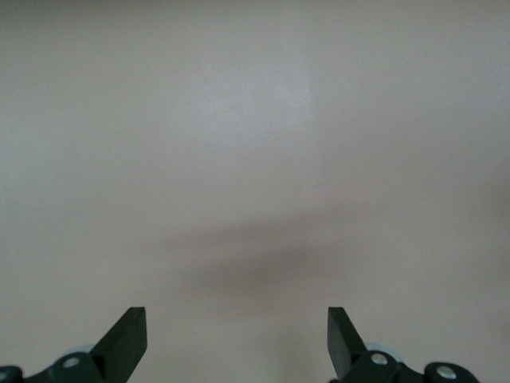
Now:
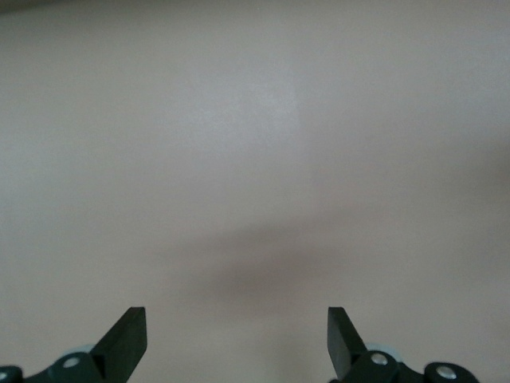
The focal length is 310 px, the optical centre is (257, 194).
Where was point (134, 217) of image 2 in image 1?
[138, 207]
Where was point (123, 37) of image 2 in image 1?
[134, 21]
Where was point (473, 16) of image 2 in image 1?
[497, 14]
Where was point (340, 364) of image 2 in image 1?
on the gripper
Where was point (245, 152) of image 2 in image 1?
[256, 145]
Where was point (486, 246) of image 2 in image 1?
[495, 251]
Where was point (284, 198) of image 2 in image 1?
[293, 194]
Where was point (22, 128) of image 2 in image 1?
[25, 110]
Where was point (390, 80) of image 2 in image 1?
[408, 78]
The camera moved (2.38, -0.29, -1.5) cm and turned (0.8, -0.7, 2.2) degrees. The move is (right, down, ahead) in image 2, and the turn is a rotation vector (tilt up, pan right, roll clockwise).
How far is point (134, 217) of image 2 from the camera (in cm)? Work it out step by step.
Match in image 1: (138, 207)
Lens distortion: small
With the camera's turn undone = (138, 207) rotated by (-0.8, 0.7, -2.2) degrees = (143, 216)
Disparity in x = 143 - 134 = 9 px, too small to triangulate
Estimated depth ≈ 61.0 cm
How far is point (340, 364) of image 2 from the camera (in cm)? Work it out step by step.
Match in image 1: it moves with the camera, so can't triangulate
Estimated depth ≈ 13.0 cm
